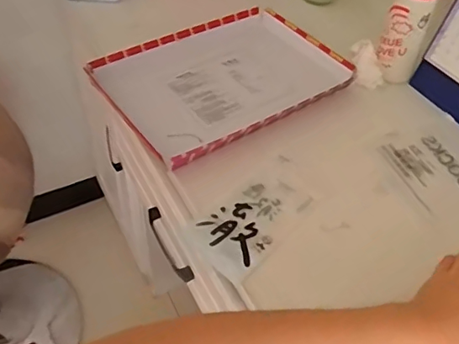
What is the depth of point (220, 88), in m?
0.773
